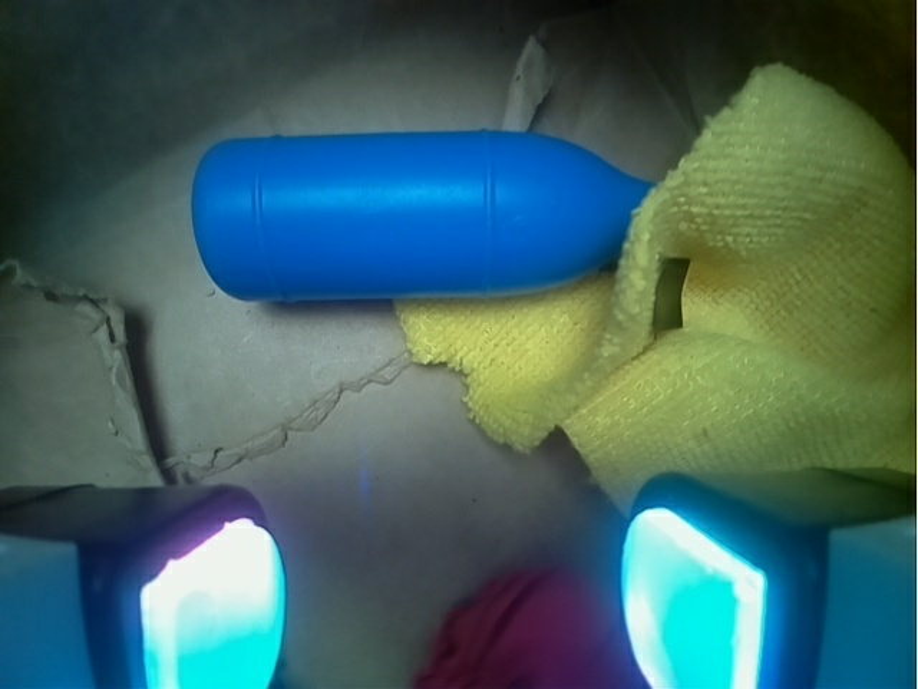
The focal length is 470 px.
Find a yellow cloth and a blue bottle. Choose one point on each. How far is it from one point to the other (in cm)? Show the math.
Yellow cloth: at (785, 372), depth: about 8.7 cm
Blue bottle: at (464, 214), depth: about 8.6 cm
Gap across the image: about 6.9 cm
Depth gap = 8.7 - 8.6 = 0.1 cm
Distance = sqrt(gap across the image^2 + depth gap^2) = sqrt(6.9^2 + 0.1^2) = 6.9 cm
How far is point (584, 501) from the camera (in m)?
0.12
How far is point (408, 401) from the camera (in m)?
0.12
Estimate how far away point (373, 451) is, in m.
0.12
